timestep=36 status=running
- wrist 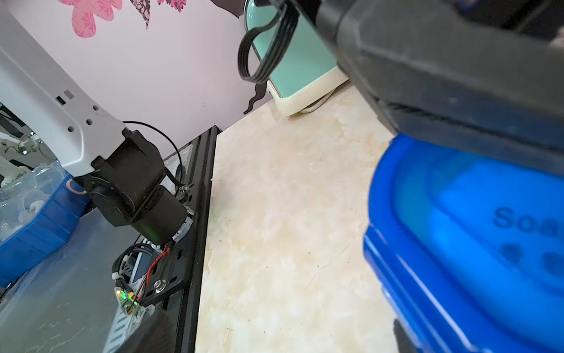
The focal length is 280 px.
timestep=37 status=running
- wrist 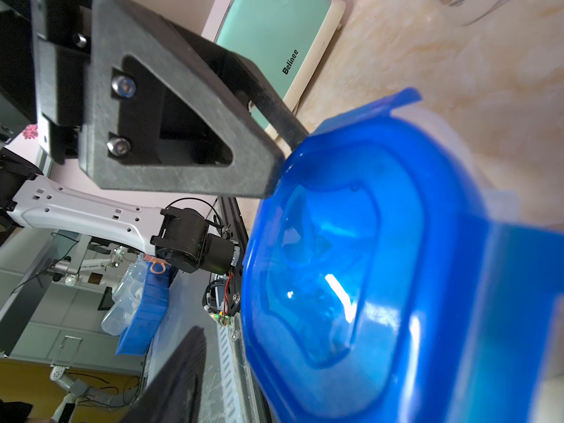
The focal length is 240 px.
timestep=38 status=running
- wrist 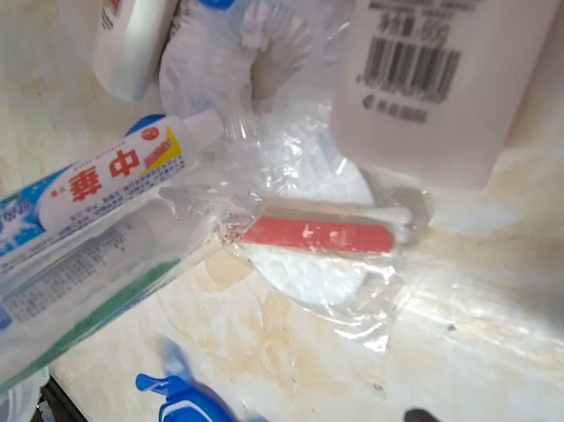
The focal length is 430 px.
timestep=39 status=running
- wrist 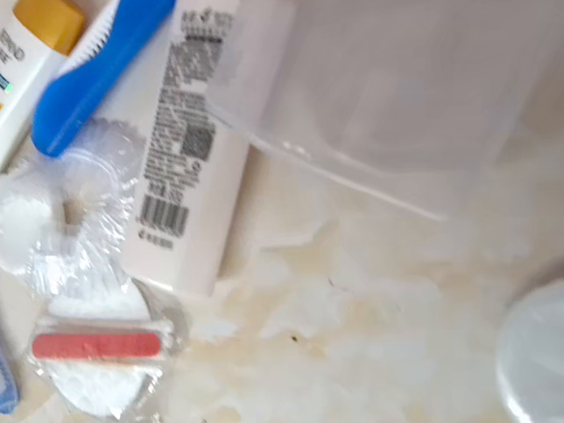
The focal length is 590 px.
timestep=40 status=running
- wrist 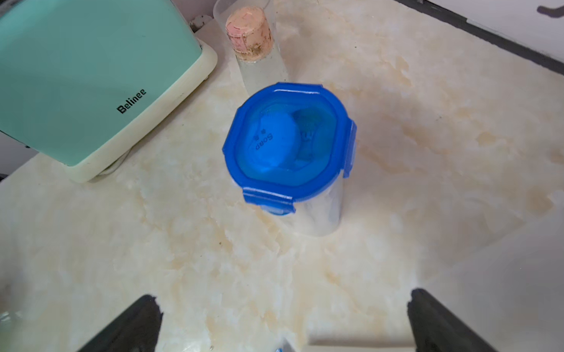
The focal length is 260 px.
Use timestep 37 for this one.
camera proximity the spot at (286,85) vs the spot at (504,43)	The spot at (504,43).
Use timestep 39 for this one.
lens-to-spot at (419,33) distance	205 mm.
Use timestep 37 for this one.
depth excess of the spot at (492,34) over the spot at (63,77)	143 mm.
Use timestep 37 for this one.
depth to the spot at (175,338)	585 mm.
